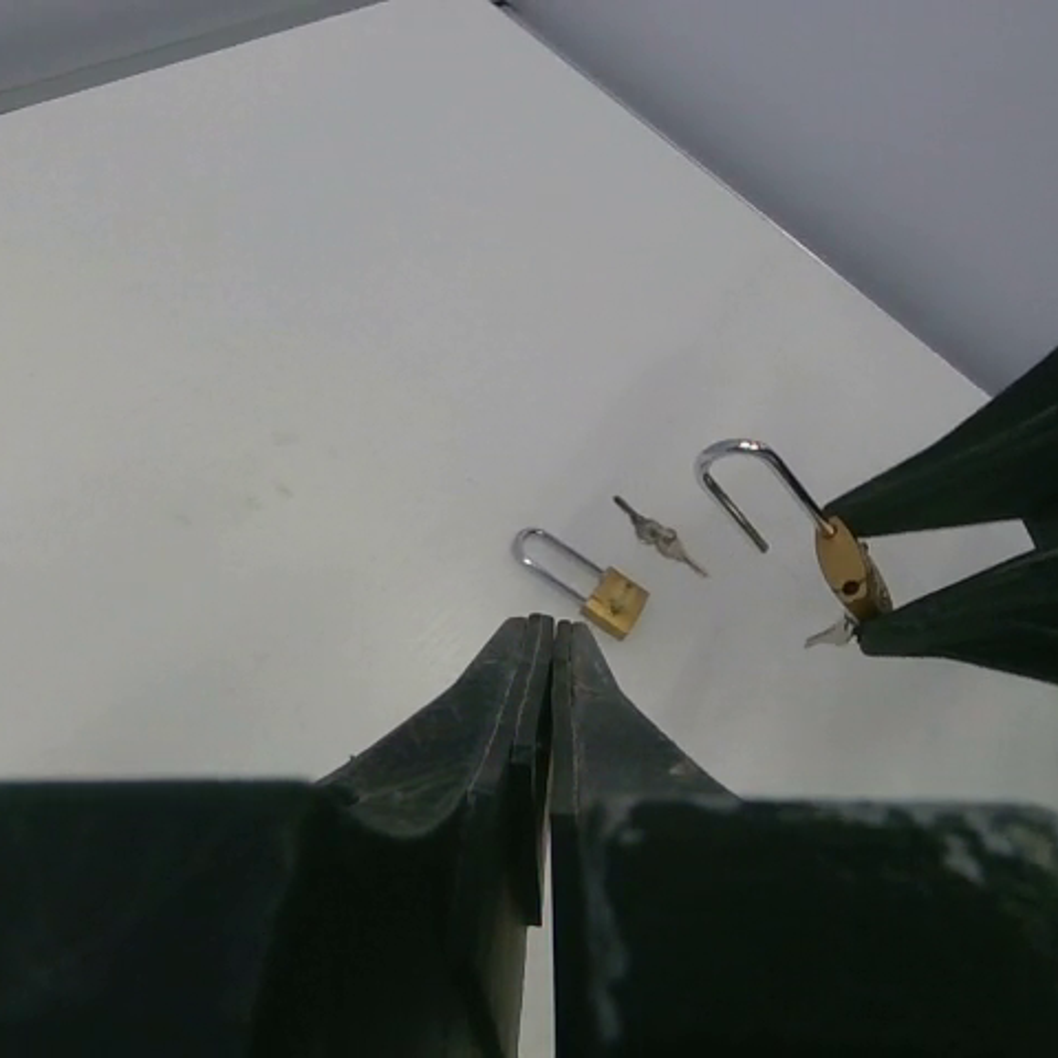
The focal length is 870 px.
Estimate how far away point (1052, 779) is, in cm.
50.7
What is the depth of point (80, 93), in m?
0.482
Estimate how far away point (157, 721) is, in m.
0.334
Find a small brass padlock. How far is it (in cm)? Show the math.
Pixel: (611, 607)
Edges: (517, 538), (636, 618)
Size in pixels = √((636 - 517)² + (618 - 538)²) = 143 px
True size ≈ 7.3 cm
Distance = focal length × true size / size in pixels = 870 × 7.3 / 143 = 44.4 cm
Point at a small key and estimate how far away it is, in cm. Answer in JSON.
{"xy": [655, 534], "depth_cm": 48.1}
